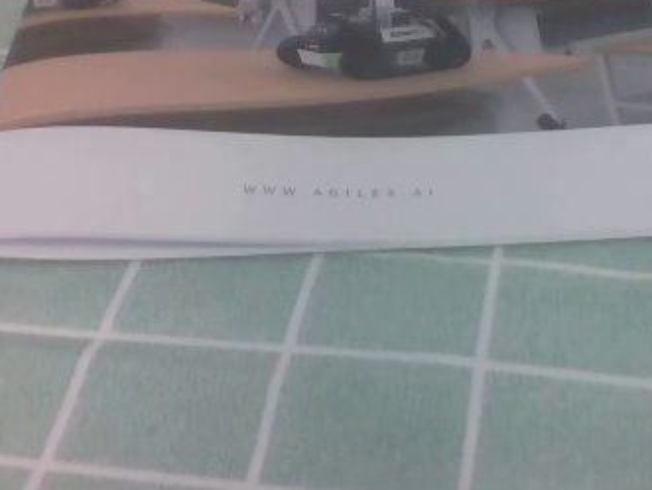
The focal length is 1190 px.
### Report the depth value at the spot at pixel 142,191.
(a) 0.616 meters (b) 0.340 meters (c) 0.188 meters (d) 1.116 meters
b

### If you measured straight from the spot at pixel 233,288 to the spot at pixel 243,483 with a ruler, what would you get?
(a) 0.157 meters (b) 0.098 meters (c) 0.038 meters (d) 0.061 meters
d

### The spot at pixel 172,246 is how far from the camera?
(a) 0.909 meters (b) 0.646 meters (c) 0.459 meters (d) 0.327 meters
d

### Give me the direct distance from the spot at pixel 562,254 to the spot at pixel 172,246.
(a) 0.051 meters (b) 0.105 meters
b

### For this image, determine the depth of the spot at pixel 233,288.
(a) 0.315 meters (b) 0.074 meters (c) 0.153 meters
a

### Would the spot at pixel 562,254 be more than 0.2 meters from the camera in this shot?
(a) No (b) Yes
b

